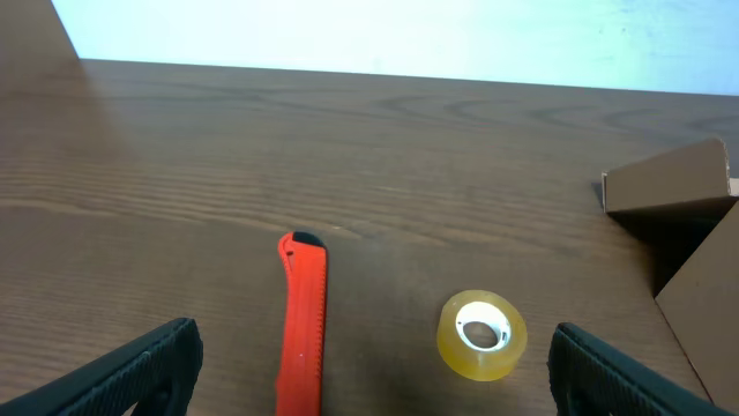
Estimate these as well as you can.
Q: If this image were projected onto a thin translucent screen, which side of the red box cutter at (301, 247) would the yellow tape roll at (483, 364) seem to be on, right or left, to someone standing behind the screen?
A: Left.
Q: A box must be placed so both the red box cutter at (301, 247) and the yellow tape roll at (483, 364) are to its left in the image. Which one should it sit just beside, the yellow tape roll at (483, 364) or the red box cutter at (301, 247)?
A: The yellow tape roll.
